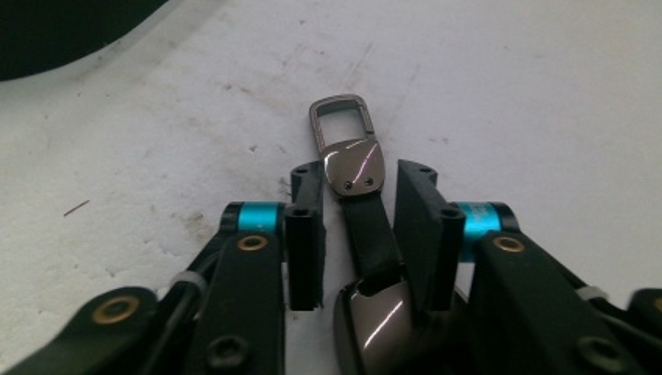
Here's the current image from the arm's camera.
In this image, the depth of the dark metal clasp near (341, 117) is roughly 13.2 cm.
In this image, the depth of the spot at (185, 42) is roughly 14.8 cm.
In this image, the depth of the spot at (405, 133) is roughly 13.0 cm.
In this image, the depth of the spot at (594, 203) is roughly 12.0 cm.
In this image, the depth of the spot at (60, 192) is roughly 11.5 cm.
In this image, the depth of the spot at (526, 219) is roughly 11.6 cm.
The distance from the camera to the spot at (64, 280) comes out to 10.3 cm.
